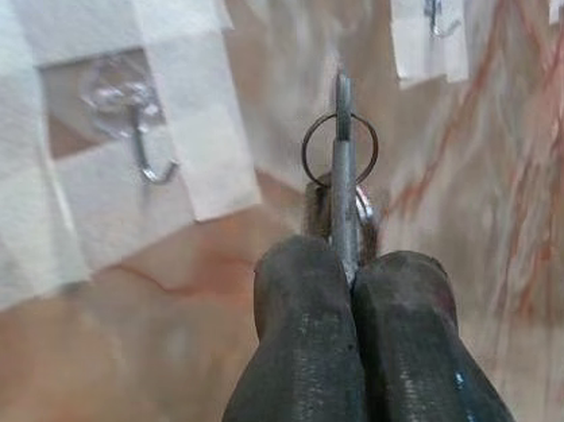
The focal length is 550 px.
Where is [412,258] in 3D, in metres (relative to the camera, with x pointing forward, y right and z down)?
(0.089, 0.021, 0.008)

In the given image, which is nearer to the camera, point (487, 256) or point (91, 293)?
point (91, 293)

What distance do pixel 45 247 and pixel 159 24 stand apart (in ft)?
0.22

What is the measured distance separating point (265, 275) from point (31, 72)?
0.08 meters

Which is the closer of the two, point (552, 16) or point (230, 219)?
point (230, 219)

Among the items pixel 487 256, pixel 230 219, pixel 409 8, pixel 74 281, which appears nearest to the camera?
pixel 74 281

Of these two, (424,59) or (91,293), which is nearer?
(91,293)

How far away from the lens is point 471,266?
386 mm

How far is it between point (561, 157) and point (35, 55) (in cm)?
57.6

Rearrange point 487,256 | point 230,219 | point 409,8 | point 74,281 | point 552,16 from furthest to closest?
point 552,16, point 487,256, point 409,8, point 230,219, point 74,281

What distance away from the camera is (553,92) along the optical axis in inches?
20.46

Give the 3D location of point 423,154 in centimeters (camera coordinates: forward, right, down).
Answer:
(29.8, 7.6, -3.1)

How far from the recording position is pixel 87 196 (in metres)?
0.14

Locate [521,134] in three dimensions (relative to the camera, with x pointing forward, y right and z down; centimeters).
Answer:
(44.2, 19.4, -6.3)

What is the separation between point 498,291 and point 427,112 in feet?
0.73

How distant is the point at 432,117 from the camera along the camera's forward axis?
0.30m

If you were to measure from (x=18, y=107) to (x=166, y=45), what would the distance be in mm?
46

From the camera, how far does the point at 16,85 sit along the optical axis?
129 mm

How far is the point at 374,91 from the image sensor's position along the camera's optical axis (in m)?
0.25

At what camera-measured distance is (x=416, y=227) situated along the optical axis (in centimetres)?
30.2

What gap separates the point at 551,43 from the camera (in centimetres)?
48.8

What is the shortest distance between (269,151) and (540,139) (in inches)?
15.26

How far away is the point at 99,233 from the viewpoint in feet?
0.48
